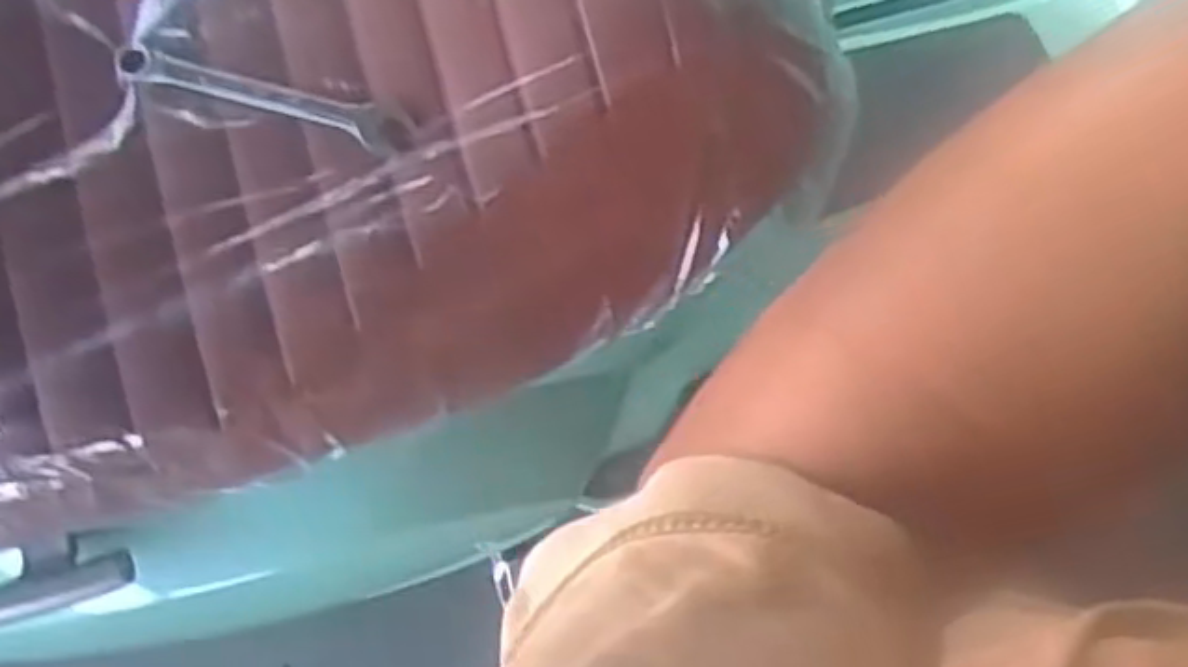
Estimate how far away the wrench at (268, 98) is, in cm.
52.3
